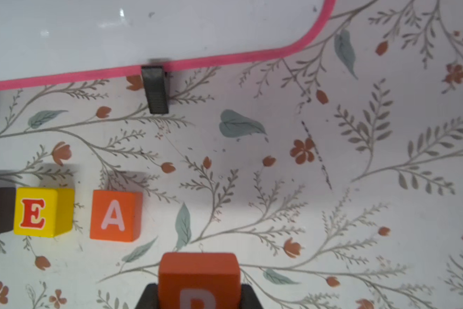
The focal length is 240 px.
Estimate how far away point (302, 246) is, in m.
0.156
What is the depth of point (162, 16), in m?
0.129
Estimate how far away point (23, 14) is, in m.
0.125
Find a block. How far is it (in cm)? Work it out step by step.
Location: (198, 278)
Endpoints: (159, 303), (239, 303)
Apparent span = 239 − 159 = 80 px
Real span ≈ 2.7 cm
Distance = focal length × real span ÷ apparent span = 240 × 2.7 ÷ 80 = 8.1 cm
